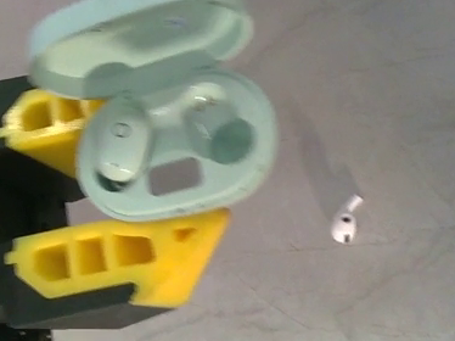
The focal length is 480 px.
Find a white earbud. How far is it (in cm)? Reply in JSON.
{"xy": [344, 224], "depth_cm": 28.8}
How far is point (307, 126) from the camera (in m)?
0.337
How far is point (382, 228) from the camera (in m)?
0.291
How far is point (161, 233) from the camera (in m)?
0.137
